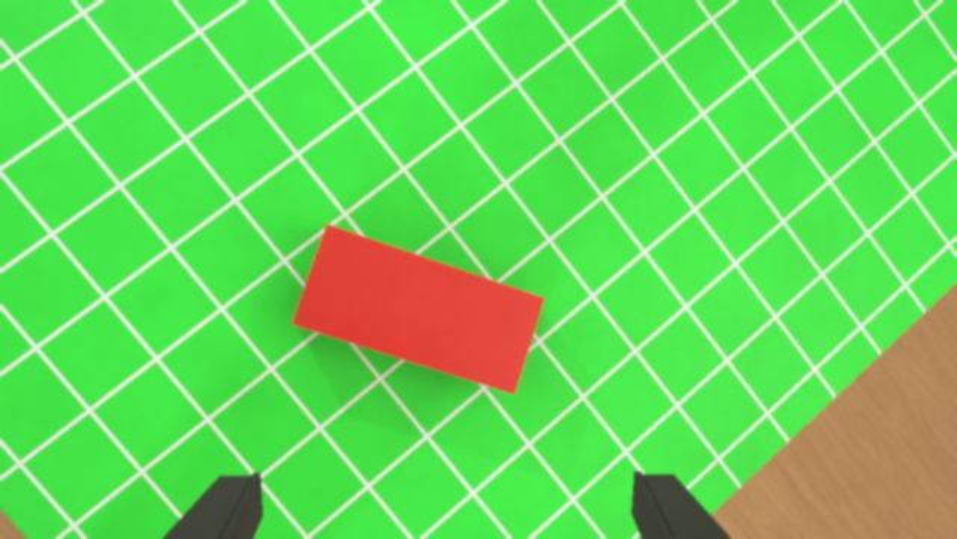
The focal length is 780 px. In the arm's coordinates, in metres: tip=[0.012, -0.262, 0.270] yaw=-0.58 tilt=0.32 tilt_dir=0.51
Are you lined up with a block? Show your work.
Block: at (417, 310)
Going straight down, the gripper lands at: (379, 381)
Error right in the picture ≈ 0.014 m
Error up in the picture ≈ 0.033 m
Picture right, in the arm's axes = (cos(yaw), sin(yaw)) = (cos(-0.58), sin(-0.58)) = (0.836, -0.548)
Picture up, in the arm's axes = (-sin(yaw), cos(yaw)) = (0.548, 0.836)
Move = error right · picture right + error up · picture up = 0.014 · (0.836, -0.548) + 0.033 · (0.548, 0.836) = (0.030, 0.020) m
Goal = tip + move = (0.012, -0.262) + (0.030, 0.020) = (0.042, -0.242) m
Length of the move = √(0.030² + 0.020²) = 0.036 m
Lined up (within 0.02 m)? 0.036 ≥ 0.02, so no
